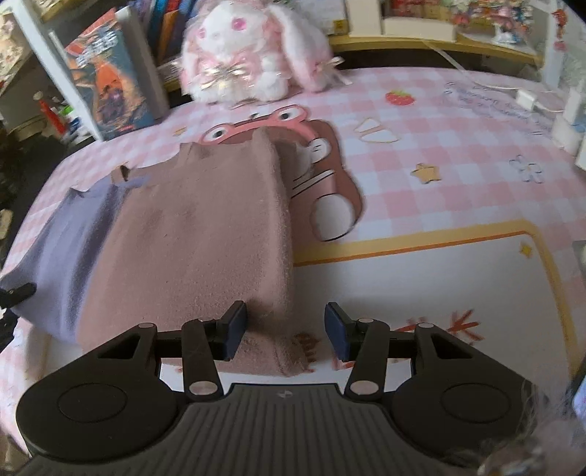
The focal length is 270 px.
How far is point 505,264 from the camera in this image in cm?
15.5

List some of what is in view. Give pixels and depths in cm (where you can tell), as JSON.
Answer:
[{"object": "book", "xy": [109, 84], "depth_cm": 33.5}, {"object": "dusty-pink garment", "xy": [190, 241]}, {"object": "plush rabbit", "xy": [253, 54], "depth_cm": 28.4}]

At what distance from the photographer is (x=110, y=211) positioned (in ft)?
0.831

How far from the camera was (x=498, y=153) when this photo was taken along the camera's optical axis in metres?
0.211

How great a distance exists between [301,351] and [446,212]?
15.0 centimetres

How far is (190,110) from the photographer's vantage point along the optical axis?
1.260ft

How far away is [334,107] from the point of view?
0.298 meters

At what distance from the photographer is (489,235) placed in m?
0.170

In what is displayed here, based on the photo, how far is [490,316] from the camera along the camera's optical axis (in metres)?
0.140

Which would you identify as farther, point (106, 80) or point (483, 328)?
point (106, 80)

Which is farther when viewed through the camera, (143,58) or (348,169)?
(143,58)

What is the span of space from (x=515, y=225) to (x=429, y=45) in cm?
32.5

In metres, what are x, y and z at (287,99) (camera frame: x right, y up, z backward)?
(-0.006, 0.184, -0.330)

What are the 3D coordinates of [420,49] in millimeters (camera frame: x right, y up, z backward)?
(208, 305, -329)

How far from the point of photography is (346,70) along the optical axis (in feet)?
1.159

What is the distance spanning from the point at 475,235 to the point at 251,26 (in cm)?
32.3

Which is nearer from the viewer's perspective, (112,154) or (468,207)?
(468,207)

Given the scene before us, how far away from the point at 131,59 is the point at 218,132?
0.214 meters
